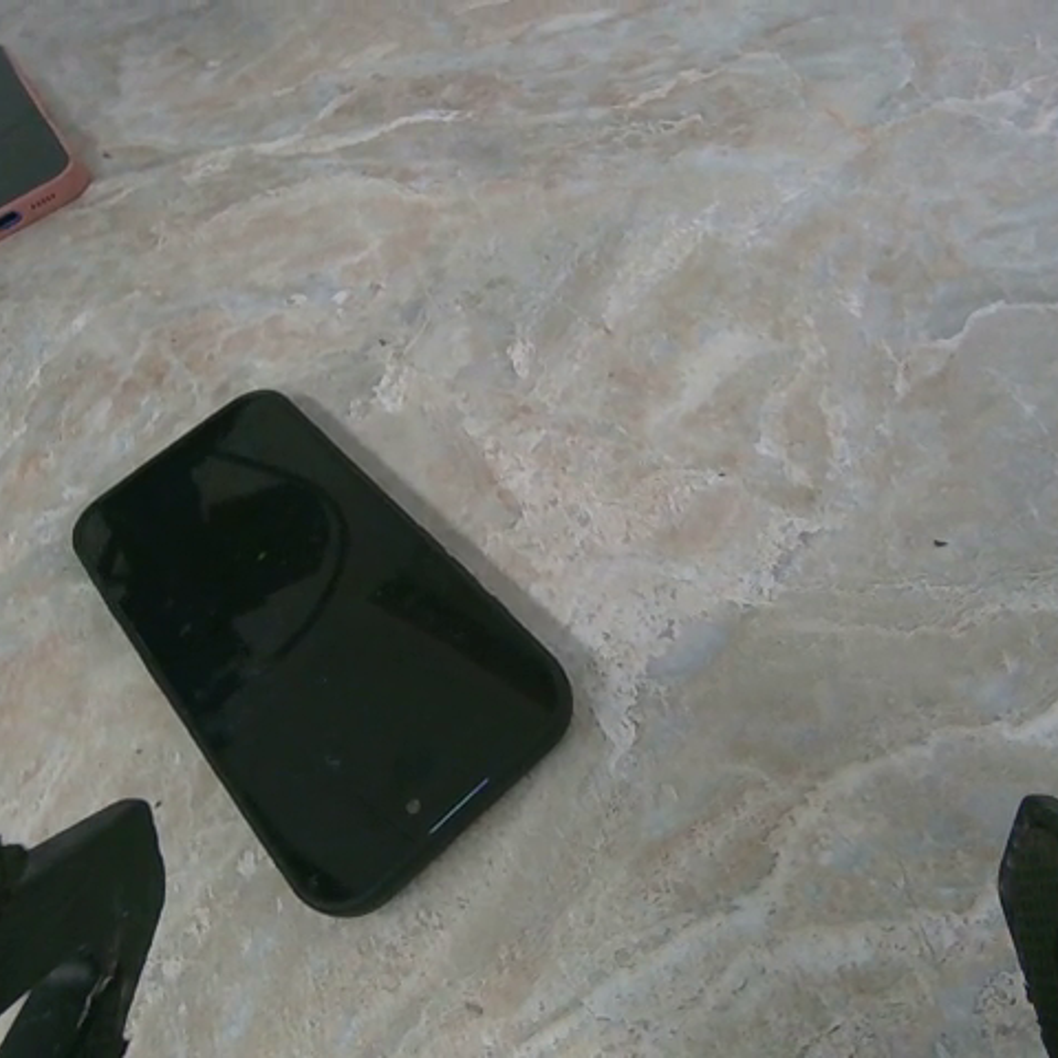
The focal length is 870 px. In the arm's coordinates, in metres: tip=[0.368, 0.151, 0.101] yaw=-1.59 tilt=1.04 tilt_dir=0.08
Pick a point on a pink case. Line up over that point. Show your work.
Pink case: pixel (56, 192)
Where the gripper would land: (659, 953)
Gap right in the image ~ -0.231 m
Gap up in the image ~ 0.283 m
Image right, in the arm's axes = (cos(yaw), sin(yaw)) = (cos(-1.59), sin(-1.59)) = (-0.019, -1.000)
Image up, in the arm's axes = (-sin(yaw), cos(yaw)) = (1.000, -0.019)
Move = gap right * image right + gap up * image up = -0.231 * (-0.019, -1.000) + 0.283 * (1.000, -0.019) = (0.287, 0.226) m
New position = tip + move = (0.368, 0.151) + (0.287, 0.226) = (0.655, 0.377) m
Length of the move = sqrt(0.287**2 + 0.226**2) = 0.365 m
Lined up to begin with (within 0.02 m)? 0.365 >= 0.02, so no
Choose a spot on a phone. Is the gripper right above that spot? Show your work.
Phone: pixel (360, 693)
Where the gripper would land: (659, 953)
Gap right in the image ~ -0.067 m
Gap up in the image ~ 0.056 m
Image right, in the arm's axes = (cos(yaw), sin(yaw)) = (cos(-1.59), sin(-1.59)) = (-0.019, -1.000)
Image up, in the arm's axes = (-sin(yaw), cos(yaw)) = (1.000, -0.019)
Move = gap right * image right + gap up * image up = -0.067 * (-0.019, -1.000) + 0.056 * (1.000, -0.019) = (0.057, 0.066) m
New position = tip + move = (0.368, 0.151) + (0.057, 0.066) = (0.425, 0.217) m
Length of the move = sqrt(0.057**2 + 0.066**2) = 0.087 m
Lined up (within 0.02 m)? 0.087 >= 0.02, so no
